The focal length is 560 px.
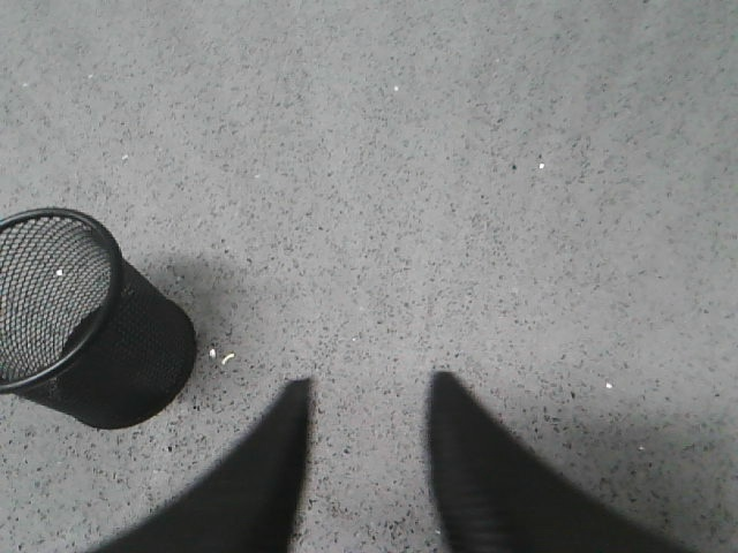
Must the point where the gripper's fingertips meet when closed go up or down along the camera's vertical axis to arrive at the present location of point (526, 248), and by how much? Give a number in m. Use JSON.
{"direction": "up", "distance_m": 0.042}

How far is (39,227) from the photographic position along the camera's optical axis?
10.81 inches

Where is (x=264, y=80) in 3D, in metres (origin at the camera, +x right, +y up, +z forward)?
(-0.083, 0.141, 0.433)

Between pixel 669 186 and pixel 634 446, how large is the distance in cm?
16.5

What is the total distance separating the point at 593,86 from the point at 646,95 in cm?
3.5

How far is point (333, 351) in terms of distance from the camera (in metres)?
0.32

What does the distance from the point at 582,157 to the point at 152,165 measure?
295 mm

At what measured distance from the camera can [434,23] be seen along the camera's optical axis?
44.5cm

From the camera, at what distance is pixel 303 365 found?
32.2cm

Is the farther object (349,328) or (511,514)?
(349,328)

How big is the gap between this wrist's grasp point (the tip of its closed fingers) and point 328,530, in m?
0.19

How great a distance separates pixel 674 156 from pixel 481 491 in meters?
0.35

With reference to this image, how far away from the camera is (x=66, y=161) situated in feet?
1.35

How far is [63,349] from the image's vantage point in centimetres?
33.4

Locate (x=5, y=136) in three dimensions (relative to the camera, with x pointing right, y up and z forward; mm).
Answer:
(-278, 97, 430)

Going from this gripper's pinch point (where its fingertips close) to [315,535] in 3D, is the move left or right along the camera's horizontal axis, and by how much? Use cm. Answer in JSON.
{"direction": "left", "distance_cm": 2.9}

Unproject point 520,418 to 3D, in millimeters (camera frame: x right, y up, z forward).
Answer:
(77, -81, 296)

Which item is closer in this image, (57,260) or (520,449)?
(520,449)

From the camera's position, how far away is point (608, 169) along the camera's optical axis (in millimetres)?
364

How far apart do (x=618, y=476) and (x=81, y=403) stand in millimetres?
260

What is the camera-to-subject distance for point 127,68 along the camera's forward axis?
0.45 metres

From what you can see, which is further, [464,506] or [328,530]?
[328,530]

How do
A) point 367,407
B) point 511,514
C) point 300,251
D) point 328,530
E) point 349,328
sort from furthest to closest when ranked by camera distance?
point 300,251 → point 349,328 → point 367,407 → point 328,530 → point 511,514

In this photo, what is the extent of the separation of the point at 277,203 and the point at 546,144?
18.3cm

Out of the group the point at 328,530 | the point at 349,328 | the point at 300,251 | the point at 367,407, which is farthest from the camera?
the point at 300,251

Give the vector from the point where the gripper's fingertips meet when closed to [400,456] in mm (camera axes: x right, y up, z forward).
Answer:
(13, -68, 176)

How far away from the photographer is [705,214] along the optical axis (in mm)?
342
